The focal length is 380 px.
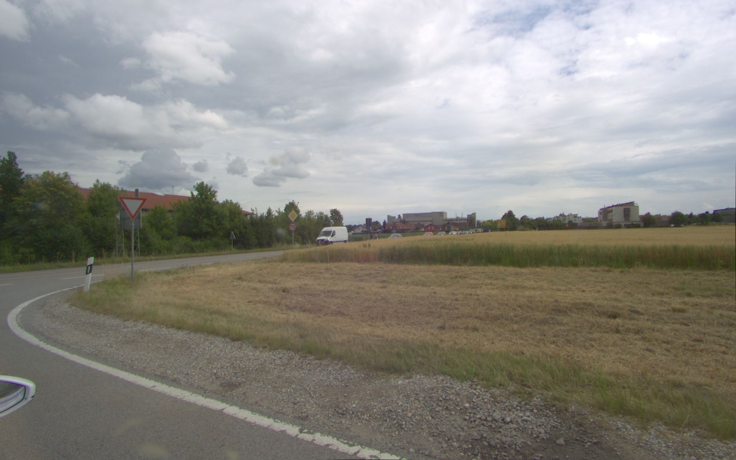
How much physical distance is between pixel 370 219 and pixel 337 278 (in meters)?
56.1

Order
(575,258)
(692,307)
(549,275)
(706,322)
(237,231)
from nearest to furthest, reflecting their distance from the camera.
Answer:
(706,322) → (692,307) → (549,275) → (575,258) → (237,231)

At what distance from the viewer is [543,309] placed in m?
7.78

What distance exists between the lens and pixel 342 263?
1840 centimetres

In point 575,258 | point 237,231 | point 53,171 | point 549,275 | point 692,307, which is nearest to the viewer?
point 692,307

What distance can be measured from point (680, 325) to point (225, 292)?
33.6 ft

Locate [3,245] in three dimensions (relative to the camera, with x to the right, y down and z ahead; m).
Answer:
(-28.44, 0.63, 29.33)

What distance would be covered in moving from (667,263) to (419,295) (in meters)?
11.8

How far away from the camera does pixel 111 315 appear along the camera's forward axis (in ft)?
24.1

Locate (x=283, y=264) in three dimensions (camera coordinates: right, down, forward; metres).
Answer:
(-4.23, 1.32, 18.72)

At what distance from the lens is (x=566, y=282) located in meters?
11.6

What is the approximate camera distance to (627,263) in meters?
15.6

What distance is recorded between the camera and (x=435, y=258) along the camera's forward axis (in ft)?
61.5

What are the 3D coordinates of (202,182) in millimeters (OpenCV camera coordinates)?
(-19862, -6260, 45181)

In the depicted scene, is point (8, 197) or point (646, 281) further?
point (8, 197)

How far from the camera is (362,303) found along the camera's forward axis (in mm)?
8833

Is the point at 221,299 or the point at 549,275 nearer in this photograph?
the point at 221,299

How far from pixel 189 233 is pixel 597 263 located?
44416 mm

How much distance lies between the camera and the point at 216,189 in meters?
46.8

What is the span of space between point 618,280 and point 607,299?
12.3ft

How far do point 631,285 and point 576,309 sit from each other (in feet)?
14.7

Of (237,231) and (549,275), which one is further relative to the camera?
(237,231)

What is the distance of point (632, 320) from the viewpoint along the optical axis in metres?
6.93
